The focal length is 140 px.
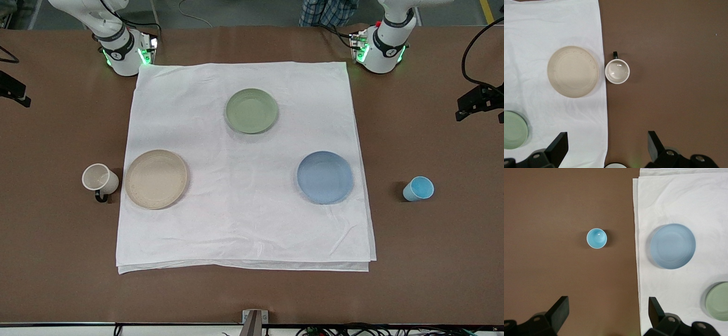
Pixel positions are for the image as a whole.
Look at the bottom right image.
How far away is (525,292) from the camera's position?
0.627 meters

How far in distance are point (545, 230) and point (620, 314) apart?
51.4cm

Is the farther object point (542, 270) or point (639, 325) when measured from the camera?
point (639, 325)

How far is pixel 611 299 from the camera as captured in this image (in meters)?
0.636

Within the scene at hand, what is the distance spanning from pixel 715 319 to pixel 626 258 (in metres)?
0.532

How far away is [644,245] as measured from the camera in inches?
23.30

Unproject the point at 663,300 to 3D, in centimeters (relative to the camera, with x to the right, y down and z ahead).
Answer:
(21.8, 22.1, 63.6)

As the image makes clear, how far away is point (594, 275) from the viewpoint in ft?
2.022

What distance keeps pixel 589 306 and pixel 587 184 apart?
54.3cm

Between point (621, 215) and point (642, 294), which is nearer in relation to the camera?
point (621, 215)

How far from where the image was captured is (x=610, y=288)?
0.627 m

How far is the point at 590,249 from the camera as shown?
1.957ft

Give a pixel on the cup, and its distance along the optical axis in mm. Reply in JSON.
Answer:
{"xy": [597, 238], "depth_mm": 580}

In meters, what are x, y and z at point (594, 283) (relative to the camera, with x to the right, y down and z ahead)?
(-0.105, 0.138, 0.622)

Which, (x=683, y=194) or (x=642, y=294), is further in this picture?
(x=642, y=294)

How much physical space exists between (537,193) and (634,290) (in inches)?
23.25

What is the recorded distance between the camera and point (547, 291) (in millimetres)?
627

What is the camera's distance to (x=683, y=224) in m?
0.576
